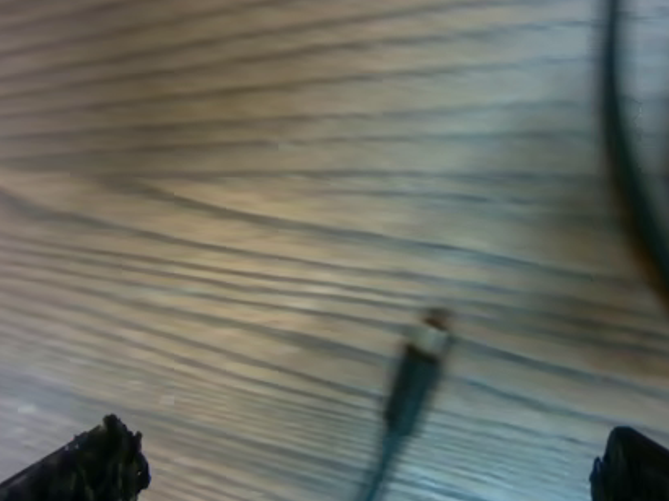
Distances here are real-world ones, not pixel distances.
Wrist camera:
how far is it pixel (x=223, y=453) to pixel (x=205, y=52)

117 mm

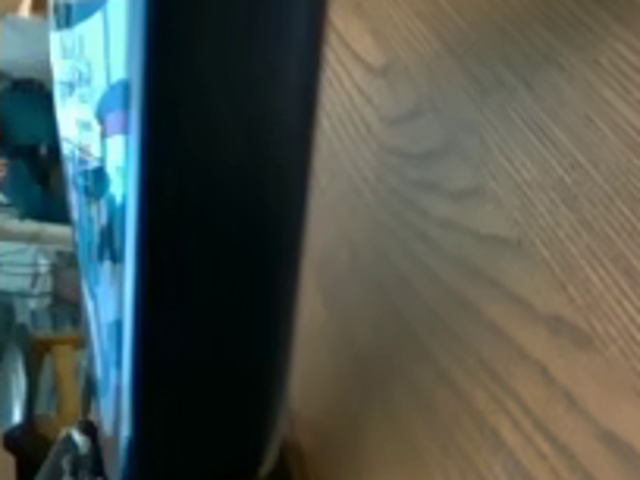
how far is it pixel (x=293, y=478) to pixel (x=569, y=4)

279 mm

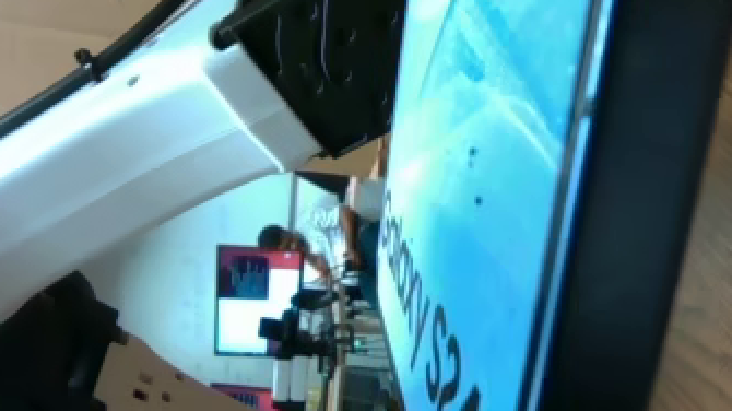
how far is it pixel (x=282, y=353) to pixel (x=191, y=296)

832 mm

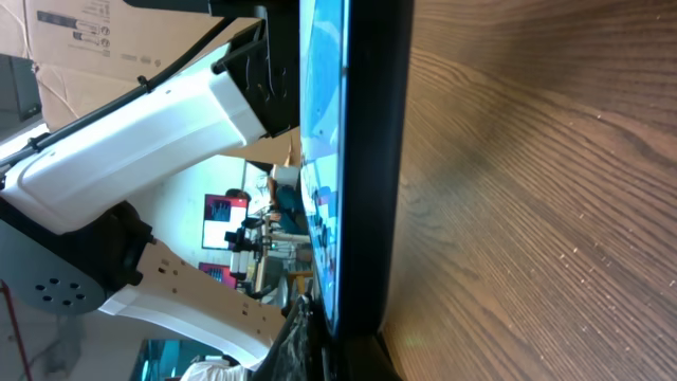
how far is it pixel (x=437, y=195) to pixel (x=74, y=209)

340 mm

